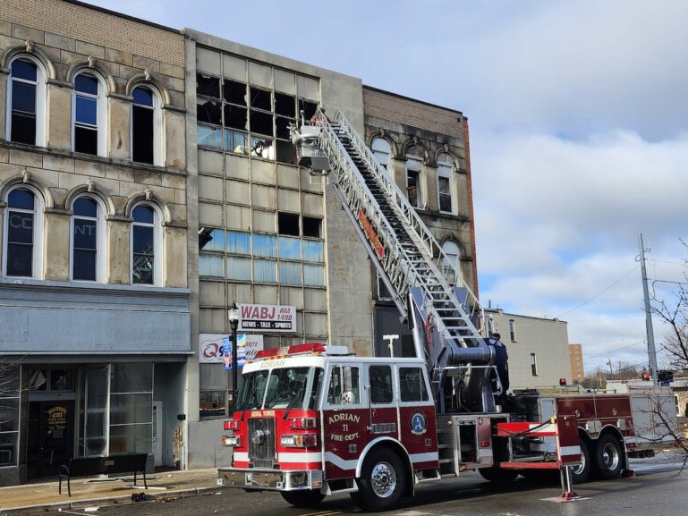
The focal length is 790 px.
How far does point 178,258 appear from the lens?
77.7ft

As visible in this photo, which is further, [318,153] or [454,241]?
[454,241]

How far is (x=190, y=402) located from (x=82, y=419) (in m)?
3.03

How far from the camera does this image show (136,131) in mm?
23798

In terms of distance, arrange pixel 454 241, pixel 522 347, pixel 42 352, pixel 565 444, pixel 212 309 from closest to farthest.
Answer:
1. pixel 565 444
2. pixel 42 352
3. pixel 212 309
4. pixel 454 241
5. pixel 522 347

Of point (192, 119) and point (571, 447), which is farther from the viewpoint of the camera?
point (192, 119)

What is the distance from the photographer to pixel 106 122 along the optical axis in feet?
75.9

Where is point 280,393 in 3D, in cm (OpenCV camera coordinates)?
(-105, 224, 1304)

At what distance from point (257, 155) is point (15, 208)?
8315 millimetres

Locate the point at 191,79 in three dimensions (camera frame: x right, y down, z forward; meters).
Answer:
(-4.84, -5.69, 25.17)

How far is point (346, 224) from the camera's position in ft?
92.7

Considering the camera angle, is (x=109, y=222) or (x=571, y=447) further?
(x=109, y=222)

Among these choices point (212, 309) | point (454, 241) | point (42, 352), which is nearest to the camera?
point (42, 352)

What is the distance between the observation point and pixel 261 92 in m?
27.3

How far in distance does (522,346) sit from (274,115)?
2742cm

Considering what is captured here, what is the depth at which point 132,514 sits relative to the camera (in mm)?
14223

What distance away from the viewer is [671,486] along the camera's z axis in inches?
590

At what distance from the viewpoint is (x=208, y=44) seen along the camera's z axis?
25.9 meters

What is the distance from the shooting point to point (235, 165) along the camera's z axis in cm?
2592

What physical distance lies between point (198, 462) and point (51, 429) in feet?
13.7

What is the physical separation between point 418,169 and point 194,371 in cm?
1262

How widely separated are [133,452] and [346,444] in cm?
1146

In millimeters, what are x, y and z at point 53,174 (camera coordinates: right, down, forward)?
(-7966, -2280, 21697)
